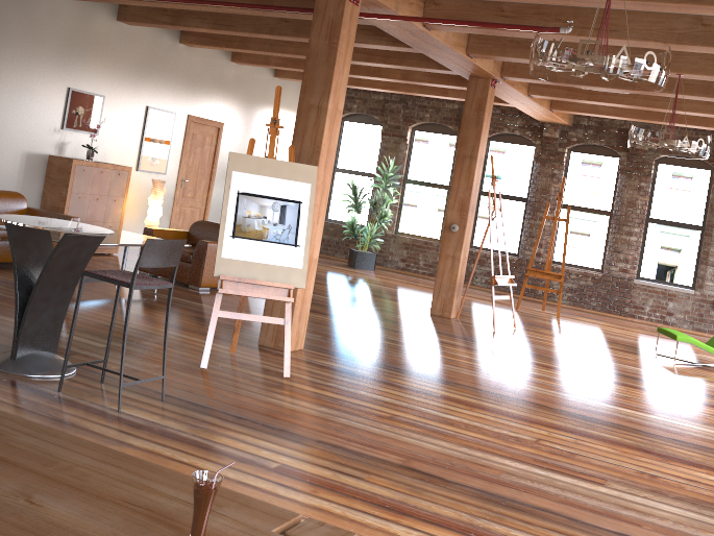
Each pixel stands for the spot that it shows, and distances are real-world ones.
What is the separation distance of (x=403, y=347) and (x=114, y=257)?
195 inches

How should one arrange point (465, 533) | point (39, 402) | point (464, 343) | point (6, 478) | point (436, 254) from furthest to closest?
point (436, 254) > point (464, 343) > point (39, 402) > point (465, 533) > point (6, 478)

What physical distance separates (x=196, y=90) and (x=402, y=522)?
428 inches

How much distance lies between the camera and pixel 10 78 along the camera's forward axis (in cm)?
1066

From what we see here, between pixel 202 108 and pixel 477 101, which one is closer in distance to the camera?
pixel 477 101

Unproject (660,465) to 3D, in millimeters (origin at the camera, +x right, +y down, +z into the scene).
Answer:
(1968, 1272, 6201)

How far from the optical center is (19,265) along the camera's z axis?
5.73 m

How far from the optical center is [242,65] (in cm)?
1512

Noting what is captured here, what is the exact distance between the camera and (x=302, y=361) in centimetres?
754

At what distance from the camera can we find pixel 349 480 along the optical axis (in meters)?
4.78

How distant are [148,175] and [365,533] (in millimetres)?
10143

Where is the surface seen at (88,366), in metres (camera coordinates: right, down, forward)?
(-1.78, 0.65, 6.15)

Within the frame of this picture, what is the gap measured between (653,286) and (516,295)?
2.29 metres

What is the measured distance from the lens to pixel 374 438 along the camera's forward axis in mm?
5637

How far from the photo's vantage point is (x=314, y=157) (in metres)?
7.66

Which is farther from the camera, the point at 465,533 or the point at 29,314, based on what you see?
the point at 29,314

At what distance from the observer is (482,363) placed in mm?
8916

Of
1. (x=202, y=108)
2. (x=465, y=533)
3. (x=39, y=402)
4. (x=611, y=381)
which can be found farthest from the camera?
(x=202, y=108)

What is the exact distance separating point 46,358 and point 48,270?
1.88ft

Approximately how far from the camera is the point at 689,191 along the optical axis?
15.4 m

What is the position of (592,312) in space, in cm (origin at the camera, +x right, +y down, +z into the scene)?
(398, 73, 1585)

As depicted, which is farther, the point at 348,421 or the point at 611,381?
the point at 611,381

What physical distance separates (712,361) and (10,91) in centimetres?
933
